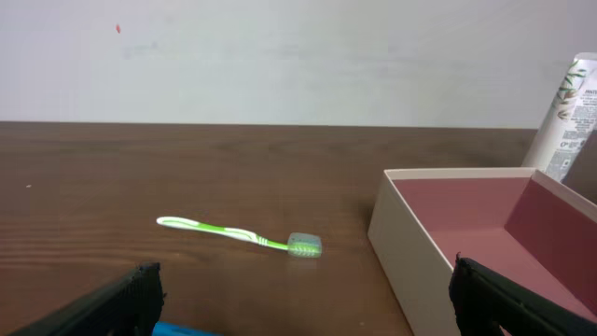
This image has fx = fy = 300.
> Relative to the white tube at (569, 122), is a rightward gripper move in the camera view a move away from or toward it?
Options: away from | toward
toward
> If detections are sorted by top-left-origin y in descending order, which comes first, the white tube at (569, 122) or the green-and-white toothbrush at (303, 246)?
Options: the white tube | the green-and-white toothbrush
the green-and-white toothbrush
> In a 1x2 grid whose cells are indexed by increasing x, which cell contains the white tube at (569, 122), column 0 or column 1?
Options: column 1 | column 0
column 1
